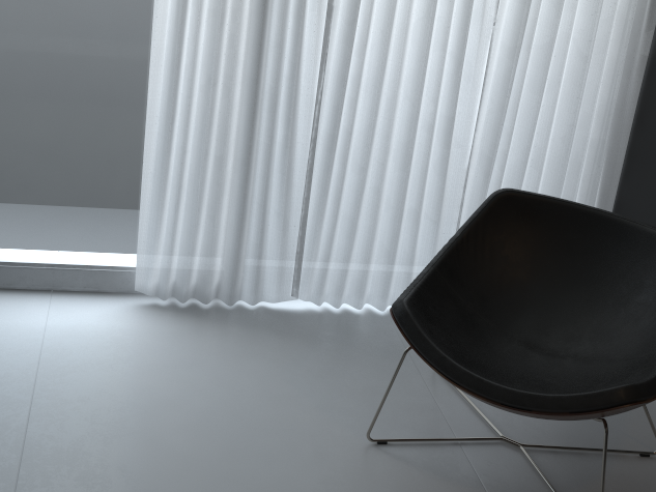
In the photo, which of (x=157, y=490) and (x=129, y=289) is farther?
(x=129, y=289)

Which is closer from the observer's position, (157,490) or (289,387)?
(157,490)

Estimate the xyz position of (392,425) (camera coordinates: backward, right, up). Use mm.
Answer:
(-2938, 196, -553)

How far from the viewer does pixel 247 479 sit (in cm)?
258

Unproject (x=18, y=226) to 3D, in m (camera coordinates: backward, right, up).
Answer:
(-3.37, -1.16, 0.07)

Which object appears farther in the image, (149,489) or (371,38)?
(371,38)

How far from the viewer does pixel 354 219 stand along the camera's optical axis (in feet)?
11.4

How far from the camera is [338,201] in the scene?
3437 mm

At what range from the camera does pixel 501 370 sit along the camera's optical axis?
2772mm

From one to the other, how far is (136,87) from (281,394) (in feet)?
3.96

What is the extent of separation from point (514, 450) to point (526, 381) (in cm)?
29

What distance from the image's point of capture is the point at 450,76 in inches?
132

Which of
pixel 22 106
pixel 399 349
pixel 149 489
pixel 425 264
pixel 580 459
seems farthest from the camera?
pixel 425 264

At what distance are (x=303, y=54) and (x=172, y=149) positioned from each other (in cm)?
58

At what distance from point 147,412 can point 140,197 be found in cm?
94

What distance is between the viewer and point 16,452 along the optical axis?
2.53 m

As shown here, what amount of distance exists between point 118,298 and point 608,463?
5.85 feet

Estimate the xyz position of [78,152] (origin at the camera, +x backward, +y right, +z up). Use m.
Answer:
(-3.30, -0.92, 0.34)

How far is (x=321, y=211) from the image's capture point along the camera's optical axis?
3.42 meters

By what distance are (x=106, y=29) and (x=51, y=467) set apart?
1512mm

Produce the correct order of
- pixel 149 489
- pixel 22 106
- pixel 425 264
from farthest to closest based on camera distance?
pixel 425 264 → pixel 22 106 → pixel 149 489

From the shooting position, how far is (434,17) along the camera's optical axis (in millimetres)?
3206

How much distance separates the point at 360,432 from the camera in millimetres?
2874
